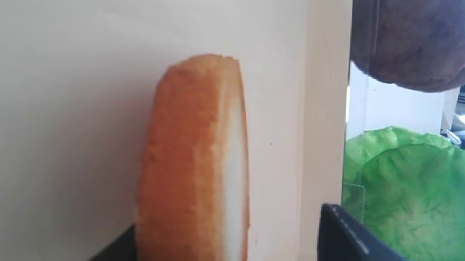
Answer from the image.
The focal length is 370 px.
Question: From the fingertips, how would one move along the gripper's axes to arrive at the bun at (192, 194) in cm?
Answer: left by 1.3; up by 2.9; back by 3.3

